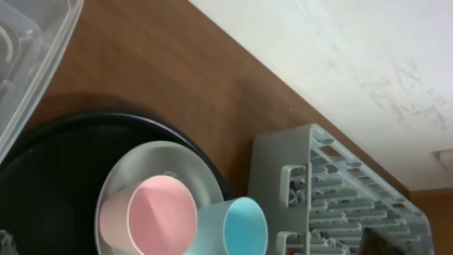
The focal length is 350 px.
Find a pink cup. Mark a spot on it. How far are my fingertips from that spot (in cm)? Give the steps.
Where the fingertips would meet: pixel (186, 249), depth ≈ 9.5 cm
Pink cup: pixel (147, 220), depth ≈ 33.2 cm
Ahead = object depth - fingertip depth = 33.2 - 9.5 = 23.7 cm
Right of the fingertips ≈ -3.9 cm
Down from the fingertips ≈ 5.7 cm
Total distance = sqrt(ahead^2 + right^2 + down^2) = sqrt(23.7^2 + (-3.9)^2 + 5.7^2) = 24.7 cm
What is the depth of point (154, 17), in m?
0.51
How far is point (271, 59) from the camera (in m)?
0.65
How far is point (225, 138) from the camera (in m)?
0.55
